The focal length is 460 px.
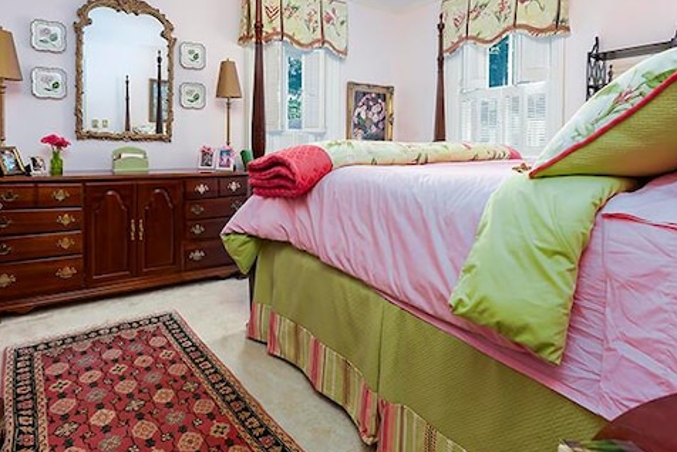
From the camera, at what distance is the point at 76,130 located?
3.05m

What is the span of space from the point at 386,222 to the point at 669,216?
0.76 m

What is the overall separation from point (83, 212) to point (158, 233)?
492 millimetres

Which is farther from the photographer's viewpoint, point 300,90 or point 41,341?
point 300,90

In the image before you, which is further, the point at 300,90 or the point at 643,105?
the point at 300,90

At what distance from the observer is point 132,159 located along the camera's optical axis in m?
3.11

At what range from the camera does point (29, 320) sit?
8.00ft

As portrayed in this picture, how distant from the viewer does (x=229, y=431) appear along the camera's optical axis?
1572 millimetres

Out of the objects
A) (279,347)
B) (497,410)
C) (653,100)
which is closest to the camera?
(653,100)

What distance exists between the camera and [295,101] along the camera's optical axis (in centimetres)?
430

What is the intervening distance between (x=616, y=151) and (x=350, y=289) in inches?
38.3

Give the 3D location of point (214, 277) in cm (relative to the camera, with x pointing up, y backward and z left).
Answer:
(-38, -332, 92)

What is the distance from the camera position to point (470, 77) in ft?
14.4

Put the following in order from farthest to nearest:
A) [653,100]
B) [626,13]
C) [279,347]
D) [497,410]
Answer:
1. [626,13]
2. [279,347]
3. [497,410]
4. [653,100]

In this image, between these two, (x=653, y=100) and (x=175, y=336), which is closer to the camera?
(x=653, y=100)

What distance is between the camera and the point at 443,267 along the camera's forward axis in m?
1.29

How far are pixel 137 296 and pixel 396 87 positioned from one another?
11.6ft

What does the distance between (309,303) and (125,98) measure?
7.68 feet

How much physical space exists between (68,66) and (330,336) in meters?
2.71

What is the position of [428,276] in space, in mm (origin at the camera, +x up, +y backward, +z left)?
(-140, -1324, -249)

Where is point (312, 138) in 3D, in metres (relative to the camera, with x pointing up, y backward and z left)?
(0.87, -4.51, 0.27)

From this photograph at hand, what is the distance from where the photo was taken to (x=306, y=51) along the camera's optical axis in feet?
14.1

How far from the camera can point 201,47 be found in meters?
3.60
